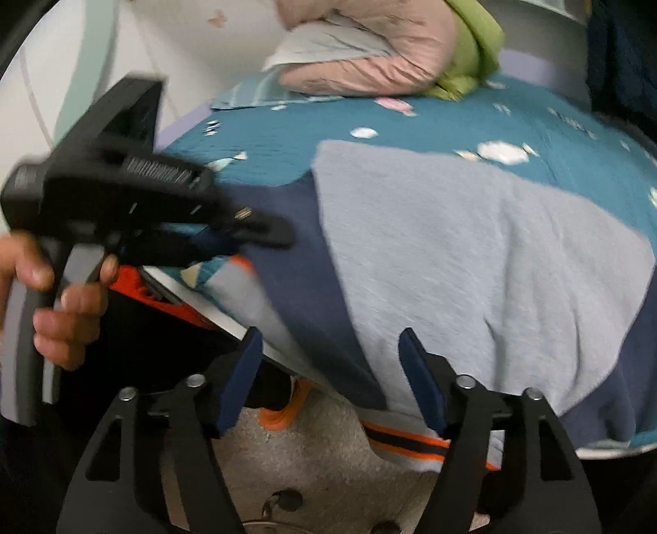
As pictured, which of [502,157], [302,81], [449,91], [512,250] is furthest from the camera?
[302,81]

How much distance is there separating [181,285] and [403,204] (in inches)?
9.65

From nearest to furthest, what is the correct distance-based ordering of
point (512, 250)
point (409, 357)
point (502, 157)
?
point (409, 357), point (512, 250), point (502, 157)

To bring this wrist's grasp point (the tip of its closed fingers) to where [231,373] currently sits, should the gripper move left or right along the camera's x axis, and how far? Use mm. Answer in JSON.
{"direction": "left", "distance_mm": 37}

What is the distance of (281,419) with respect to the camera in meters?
0.515

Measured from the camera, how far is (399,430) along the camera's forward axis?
127 millimetres

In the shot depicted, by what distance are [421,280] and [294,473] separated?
619mm

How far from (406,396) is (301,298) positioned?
0.293ft

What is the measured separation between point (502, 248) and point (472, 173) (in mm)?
92

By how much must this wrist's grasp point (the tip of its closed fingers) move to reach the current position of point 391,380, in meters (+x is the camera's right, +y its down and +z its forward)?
(0.036, 0.031, 0.008)

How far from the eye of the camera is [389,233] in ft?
0.631

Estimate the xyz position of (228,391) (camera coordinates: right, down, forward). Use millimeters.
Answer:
(-35, 43, 75)

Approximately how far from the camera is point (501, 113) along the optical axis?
0.396 metres

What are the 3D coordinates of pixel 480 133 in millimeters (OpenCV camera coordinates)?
(270, -238, 348)

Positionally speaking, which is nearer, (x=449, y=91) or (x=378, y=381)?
(x=378, y=381)

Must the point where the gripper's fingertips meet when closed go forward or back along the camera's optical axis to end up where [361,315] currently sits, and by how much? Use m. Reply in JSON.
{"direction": "forward", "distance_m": 0.029}

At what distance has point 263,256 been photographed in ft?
0.516

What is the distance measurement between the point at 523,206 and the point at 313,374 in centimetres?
22.6

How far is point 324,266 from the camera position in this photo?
0.581ft

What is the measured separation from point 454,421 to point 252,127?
2.161ft

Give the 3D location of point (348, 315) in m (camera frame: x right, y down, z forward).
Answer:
(0.012, 0.031, 0.159)

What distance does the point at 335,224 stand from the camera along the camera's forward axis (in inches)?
8.01

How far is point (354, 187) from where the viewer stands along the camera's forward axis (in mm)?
226

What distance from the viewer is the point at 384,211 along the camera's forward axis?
20.5cm

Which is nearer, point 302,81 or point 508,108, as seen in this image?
point 508,108

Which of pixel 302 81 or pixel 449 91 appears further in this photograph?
pixel 302 81

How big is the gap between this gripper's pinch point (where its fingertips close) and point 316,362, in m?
0.037
